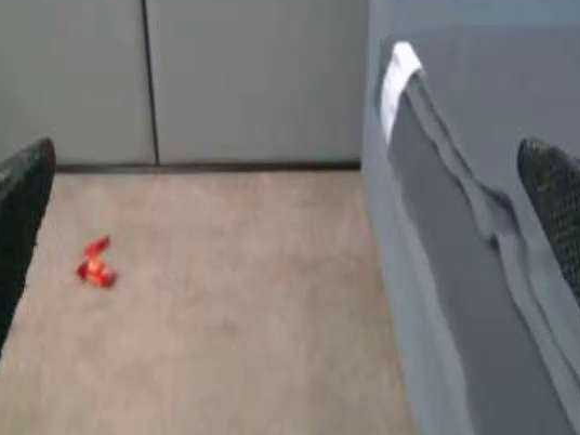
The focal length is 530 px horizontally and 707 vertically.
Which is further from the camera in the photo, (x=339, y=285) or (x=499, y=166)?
(x=339, y=285)

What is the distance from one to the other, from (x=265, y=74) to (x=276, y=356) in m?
0.431

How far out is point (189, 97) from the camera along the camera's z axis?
3.369ft

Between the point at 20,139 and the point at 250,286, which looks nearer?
the point at 250,286

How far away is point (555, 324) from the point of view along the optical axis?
0.314 meters

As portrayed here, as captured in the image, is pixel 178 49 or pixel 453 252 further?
pixel 178 49

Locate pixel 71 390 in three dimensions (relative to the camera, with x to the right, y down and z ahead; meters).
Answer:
(-0.294, 0.174, 0.703)

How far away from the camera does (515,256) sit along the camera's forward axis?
35.8 centimetres

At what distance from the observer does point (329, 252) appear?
94.3 cm

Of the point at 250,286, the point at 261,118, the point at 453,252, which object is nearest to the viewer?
the point at 453,252

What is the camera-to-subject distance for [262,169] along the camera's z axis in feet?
3.644

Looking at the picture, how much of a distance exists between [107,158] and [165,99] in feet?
0.559

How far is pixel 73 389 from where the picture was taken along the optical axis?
703mm

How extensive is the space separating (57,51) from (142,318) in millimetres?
452

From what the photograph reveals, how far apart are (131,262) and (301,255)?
29.3cm

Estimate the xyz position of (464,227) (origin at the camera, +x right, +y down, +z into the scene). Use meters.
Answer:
(0.127, 0.005, 0.405)

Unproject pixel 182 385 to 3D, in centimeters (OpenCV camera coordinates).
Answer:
(-14.7, 16.9, 72.1)

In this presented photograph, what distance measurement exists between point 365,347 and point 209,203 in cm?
38.6

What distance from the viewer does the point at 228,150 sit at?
1.082m

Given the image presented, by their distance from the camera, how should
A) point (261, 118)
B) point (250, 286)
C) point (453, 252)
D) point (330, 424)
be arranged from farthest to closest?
point (261, 118)
point (250, 286)
point (330, 424)
point (453, 252)

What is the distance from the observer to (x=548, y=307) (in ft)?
1.058

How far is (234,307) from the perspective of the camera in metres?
0.835

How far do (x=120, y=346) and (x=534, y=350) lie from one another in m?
0.593
